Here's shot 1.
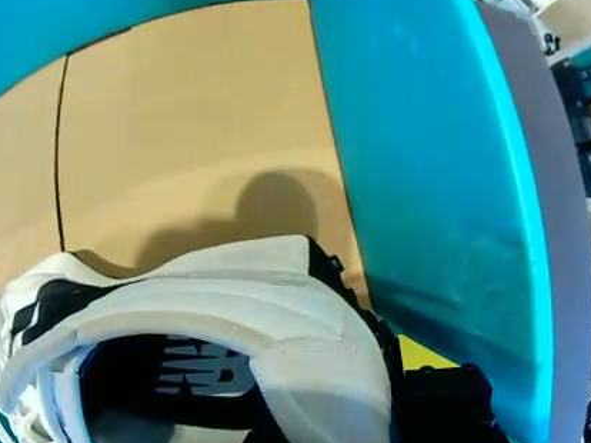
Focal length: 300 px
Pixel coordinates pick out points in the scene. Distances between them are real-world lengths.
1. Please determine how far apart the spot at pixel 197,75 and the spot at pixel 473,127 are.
7.1 inches.
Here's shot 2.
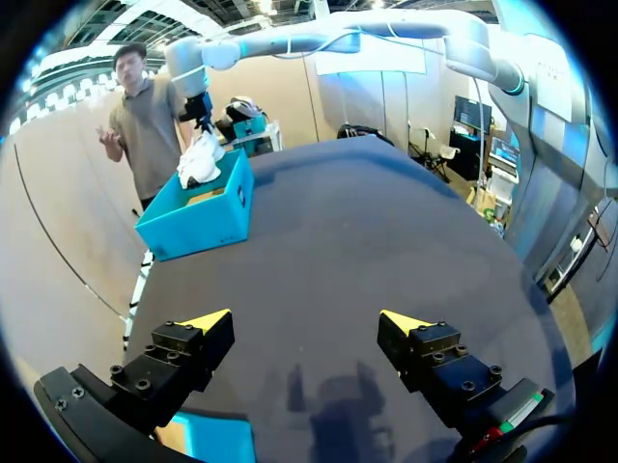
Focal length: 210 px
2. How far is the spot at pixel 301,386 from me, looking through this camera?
9.5 inches.
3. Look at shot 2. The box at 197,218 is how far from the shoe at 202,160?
6.2 inches.
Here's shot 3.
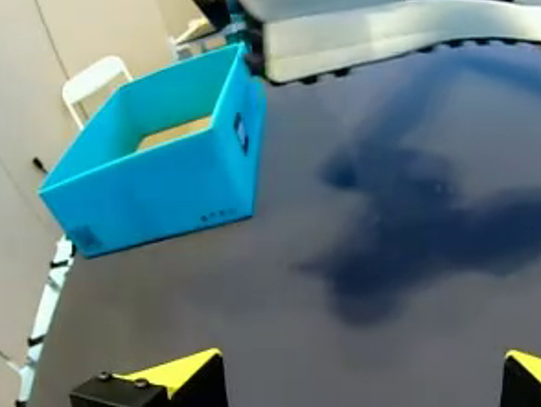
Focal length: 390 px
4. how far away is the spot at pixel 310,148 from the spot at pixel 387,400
16.3 inches.
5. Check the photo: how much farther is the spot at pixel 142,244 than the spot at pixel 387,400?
11.0 inches.
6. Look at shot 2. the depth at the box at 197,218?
16.9 inches.
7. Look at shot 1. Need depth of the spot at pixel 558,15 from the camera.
40.1 inches.
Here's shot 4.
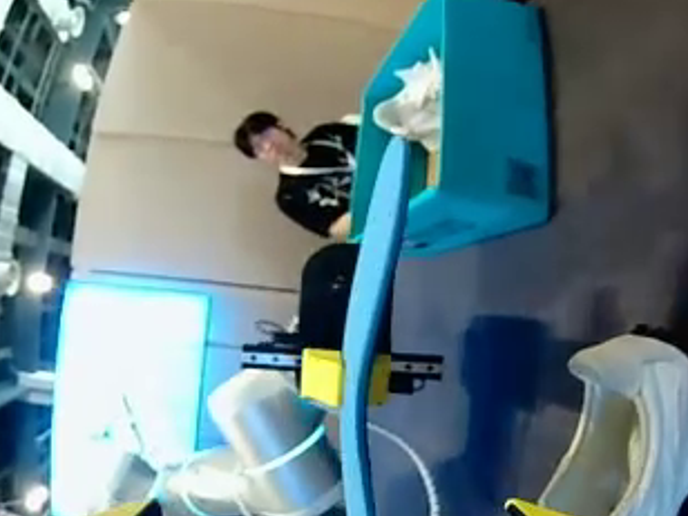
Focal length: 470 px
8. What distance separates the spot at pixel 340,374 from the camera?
8.5 inches.
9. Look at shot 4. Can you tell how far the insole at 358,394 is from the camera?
7.6 inches.
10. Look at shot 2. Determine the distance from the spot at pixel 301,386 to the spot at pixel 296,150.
37.9 inches.
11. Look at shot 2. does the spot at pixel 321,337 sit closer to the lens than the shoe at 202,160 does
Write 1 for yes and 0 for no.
1
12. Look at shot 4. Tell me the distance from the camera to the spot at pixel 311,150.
74.0 inches.
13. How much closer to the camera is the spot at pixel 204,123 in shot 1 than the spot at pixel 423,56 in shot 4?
18.9 inches.
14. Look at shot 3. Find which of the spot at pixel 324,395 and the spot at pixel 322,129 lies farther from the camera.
The spot at pixel 322,129.
